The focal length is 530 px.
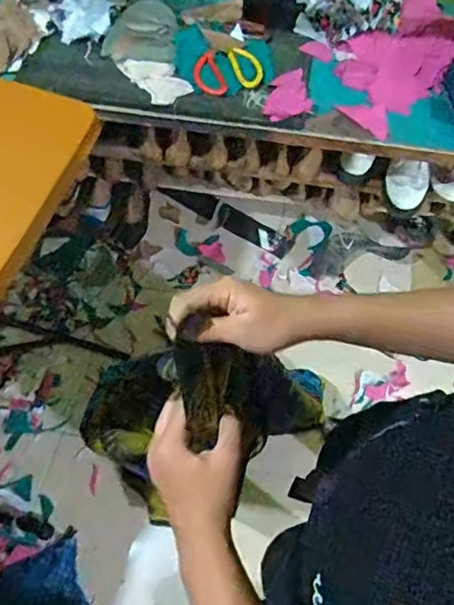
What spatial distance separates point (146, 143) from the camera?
1168 millimetres

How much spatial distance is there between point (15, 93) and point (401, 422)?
2.334 ft

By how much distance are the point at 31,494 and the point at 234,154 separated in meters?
0.887

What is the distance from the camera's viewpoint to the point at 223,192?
1396mm

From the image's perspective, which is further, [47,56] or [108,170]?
[108,170]

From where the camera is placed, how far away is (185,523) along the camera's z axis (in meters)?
0.438

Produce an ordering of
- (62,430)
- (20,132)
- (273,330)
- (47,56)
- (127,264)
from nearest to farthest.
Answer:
(273,330), (20,132), (47,56), (62,430), (127,264)

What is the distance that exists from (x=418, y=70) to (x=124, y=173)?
0.798 meters

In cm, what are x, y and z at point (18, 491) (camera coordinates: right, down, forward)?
(-45.7, 41.4, 130.5)

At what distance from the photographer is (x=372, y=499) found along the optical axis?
0.435m

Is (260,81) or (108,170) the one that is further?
(108,170)

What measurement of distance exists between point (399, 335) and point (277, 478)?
945 mm

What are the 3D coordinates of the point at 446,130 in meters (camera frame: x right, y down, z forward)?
(0.411, -0.322, 0.915)

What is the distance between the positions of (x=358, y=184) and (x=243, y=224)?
1.637 ft

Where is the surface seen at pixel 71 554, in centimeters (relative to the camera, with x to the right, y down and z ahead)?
(-32.2, 52.9, 124.7)

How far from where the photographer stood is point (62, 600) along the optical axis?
1.196m

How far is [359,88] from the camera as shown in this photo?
964 millimetres

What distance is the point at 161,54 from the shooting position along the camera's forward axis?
0.973 metres

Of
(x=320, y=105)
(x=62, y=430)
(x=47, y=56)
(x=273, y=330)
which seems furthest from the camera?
(x=62, y=430)

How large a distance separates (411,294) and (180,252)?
1169mm

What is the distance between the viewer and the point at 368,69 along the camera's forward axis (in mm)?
972

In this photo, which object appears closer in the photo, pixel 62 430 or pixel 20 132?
pixel 20 132

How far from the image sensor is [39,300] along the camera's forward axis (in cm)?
148.2
